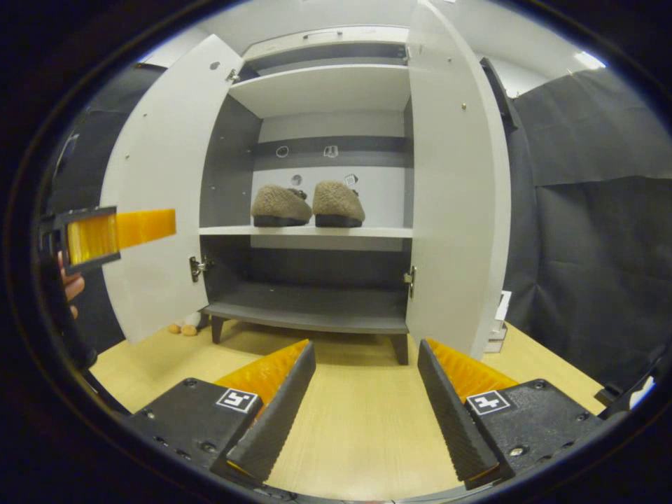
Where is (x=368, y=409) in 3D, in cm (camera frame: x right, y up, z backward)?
(4.2, -29.7, -28.1)

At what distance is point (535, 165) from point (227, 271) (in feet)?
4.446

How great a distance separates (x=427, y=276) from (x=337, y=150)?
1.743 feet

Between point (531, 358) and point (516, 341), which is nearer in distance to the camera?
point (531, 358)

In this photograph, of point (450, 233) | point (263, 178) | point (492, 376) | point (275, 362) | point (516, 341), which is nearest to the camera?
point (492, 376)

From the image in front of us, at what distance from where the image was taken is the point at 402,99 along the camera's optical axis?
1.554ft

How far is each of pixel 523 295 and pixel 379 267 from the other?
0.806m

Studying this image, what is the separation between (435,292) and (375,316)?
20.7 cm

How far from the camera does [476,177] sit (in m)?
0.143

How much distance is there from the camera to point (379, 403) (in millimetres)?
295

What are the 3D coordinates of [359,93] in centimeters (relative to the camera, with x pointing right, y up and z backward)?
(4.3, 50.1, -47.0)

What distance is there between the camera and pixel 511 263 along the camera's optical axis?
2.579ft

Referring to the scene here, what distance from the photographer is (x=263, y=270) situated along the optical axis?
704 mm

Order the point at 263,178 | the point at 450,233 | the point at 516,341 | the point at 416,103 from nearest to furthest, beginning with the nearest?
the point at 450,233
the point at 416,103
the point at 516,341
the point at 263,178

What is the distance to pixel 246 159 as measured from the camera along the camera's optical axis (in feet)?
2.012

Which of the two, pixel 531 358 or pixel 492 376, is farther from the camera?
pixel 531 358

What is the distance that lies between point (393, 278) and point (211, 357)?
0.559 m

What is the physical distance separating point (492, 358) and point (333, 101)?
899 millimetres

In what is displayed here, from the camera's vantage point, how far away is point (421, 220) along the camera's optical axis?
30.9cm

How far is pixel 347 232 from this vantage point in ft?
1.204

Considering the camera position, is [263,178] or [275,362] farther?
[263,178]

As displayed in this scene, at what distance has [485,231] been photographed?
0.443 feet

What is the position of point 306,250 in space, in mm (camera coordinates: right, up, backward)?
(-91, 6, -674)
